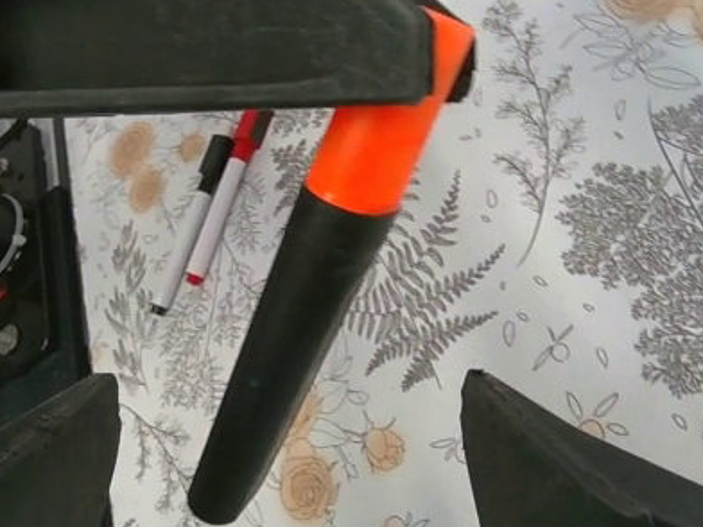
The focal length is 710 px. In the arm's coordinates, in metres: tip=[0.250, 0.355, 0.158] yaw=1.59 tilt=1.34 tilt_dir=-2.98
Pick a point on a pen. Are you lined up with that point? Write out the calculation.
Pen: at (217, 153)
Going straight down, the gripper lands at: (290, 390)
Error right in the picture ≈ -0.126 m
Error up in the picture ≈ 0.186 m
Picture right, in the arm's axes = (cos(yaw), sin(yaw)) = (cos(1.59), sin(1.59)) = (-0.019, 1.000)
Picture up, in the arm's axes = (-sin(yaw), cos(yaw)) = (-1.000, -0.019)
Move = error right * picture right + error up * picture up = -0.126 * (-0.019, 1.000) + 0.186 * (-1.000, -0.019) = (-0.184, -0.130) m
New position = tip + move = (0.250, 0.355) + (-0.184, -0.130) = (0.066, 0.225) m
Distance to move = sqrt((-0.184)^2 + (-0.130)^2) = 0.225 m
Lined up (within 0.02 m)? 0.225 >= 0.02, so no
